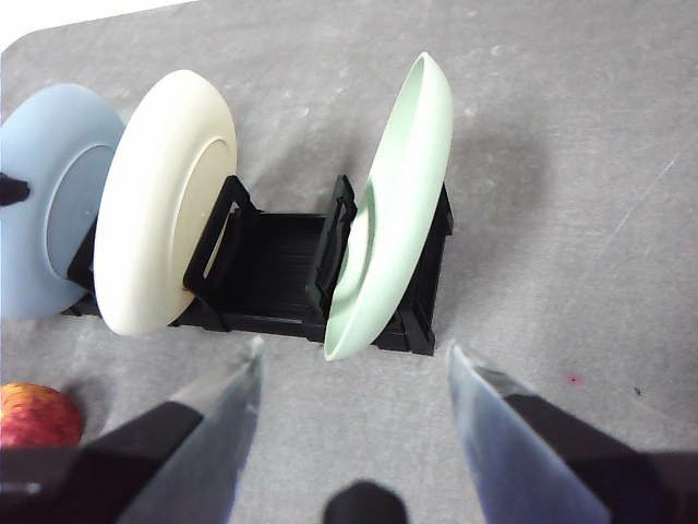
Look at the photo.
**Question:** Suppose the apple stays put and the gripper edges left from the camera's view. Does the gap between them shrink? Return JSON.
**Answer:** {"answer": "yes"}

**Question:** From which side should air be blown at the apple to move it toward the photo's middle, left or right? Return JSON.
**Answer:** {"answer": "left"}

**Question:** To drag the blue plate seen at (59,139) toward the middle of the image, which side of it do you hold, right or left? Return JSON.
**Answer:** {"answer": "right"}

